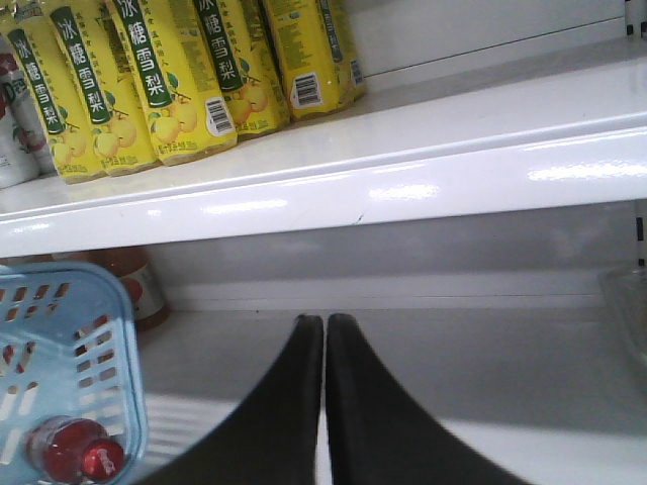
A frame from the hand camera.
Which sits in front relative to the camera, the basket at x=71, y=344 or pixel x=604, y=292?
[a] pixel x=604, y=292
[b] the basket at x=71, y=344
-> a
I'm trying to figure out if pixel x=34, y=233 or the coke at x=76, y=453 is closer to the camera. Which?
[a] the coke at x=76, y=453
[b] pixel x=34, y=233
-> b
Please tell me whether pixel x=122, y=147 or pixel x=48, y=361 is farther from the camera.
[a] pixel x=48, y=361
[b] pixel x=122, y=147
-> a
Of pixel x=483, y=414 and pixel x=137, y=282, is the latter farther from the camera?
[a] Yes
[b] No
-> a
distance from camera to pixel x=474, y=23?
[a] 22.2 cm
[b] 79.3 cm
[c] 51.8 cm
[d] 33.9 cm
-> c
